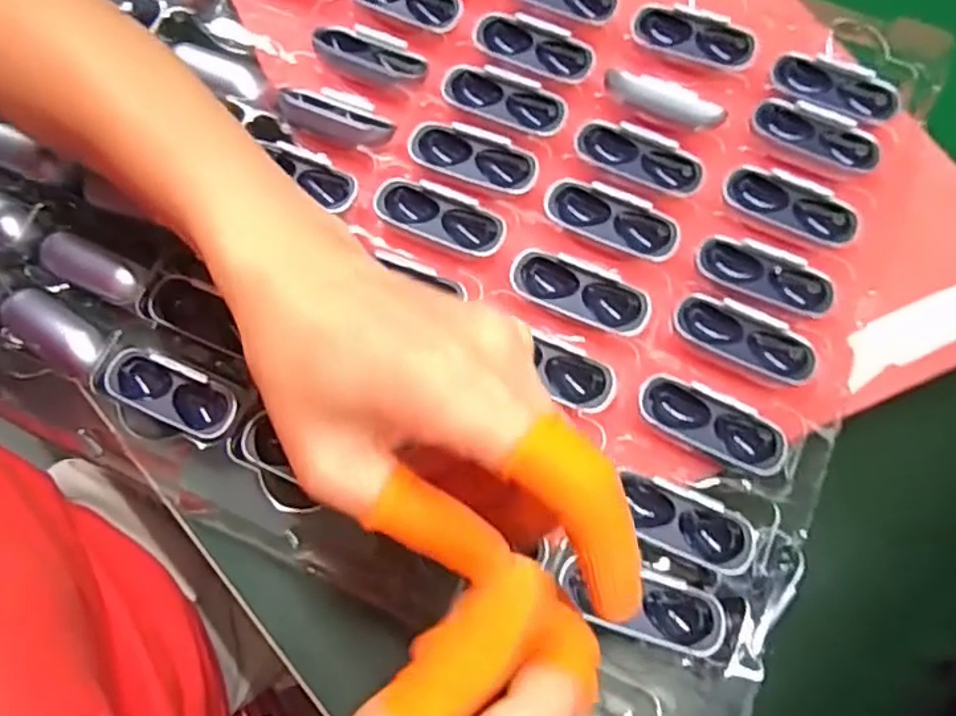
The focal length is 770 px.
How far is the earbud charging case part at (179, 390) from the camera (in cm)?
33.0
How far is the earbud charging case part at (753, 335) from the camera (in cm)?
32.1
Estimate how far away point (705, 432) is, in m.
0.306
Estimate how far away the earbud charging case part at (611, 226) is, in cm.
34.5
